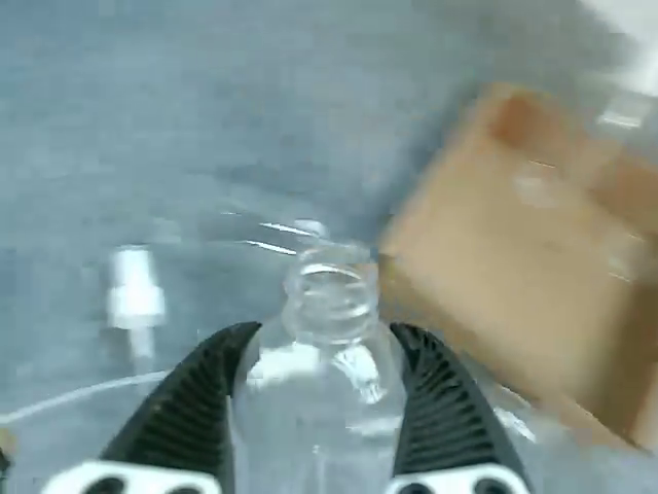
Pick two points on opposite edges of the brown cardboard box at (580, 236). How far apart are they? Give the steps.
Actual size ≈ 15.5 cm
Edges: (497, 377), (628, 157)
Apparent size = √((628 - 497)² + (377 - 157)²) = 256 px
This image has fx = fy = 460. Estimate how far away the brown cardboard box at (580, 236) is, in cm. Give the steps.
Distance = focal length · actual size / apparent size = 460 · 15.5 / 256 = 27.9 cm
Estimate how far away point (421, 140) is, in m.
0.313
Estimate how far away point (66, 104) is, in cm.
29.1
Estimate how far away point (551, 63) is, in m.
0.355
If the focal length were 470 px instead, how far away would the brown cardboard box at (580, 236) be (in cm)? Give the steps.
Distance = focal length · actual size / apparent size = 470 · 15.5 / 256 = 28.5 cm
